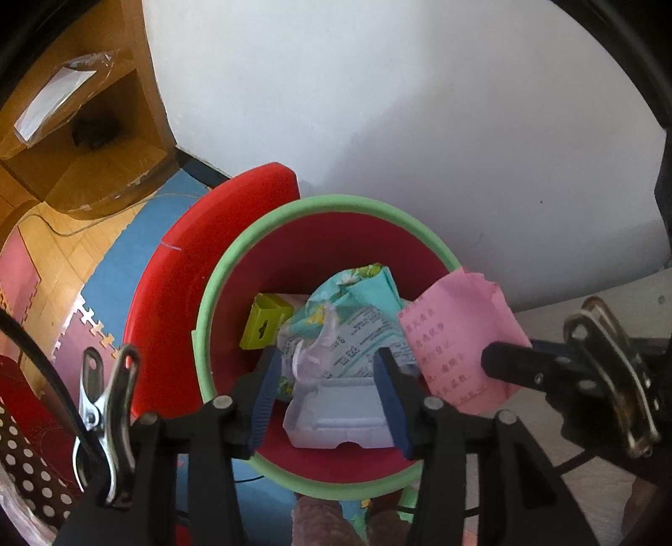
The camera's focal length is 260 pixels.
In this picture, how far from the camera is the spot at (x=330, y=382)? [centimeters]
~25.5cm.
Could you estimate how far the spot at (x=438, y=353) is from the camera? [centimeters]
~13.7cm.
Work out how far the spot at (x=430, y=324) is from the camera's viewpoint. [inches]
~5.6in.
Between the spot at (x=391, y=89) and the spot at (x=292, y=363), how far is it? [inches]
~12.6in.
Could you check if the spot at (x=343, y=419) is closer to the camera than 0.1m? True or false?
False.
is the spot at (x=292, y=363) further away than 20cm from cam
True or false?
True.
